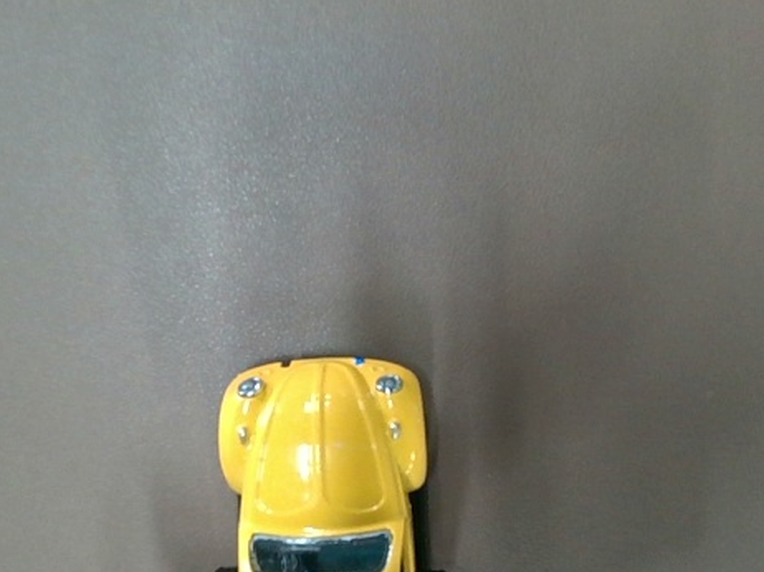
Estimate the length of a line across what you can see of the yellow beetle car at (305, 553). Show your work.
Actual size: about 3.7 cm
Opposite edges: (239, 554), (414, 553)
Apparent size = sqrt((414 - 239)^2 + (554 - 553)^2) = 175 px
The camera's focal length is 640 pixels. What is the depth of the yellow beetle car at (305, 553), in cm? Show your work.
Distance = focal length * actual size / apparent size = 640 * 3.7 / 175 = 13.5 cm
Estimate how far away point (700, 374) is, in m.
0.151
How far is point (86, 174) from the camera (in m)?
0.148
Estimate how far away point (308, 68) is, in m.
0.144
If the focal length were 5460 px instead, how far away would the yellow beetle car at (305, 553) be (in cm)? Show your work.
Distance = focal length * actual size / apparent size = 5460 * 3.7 / 175 = 115.4 cm
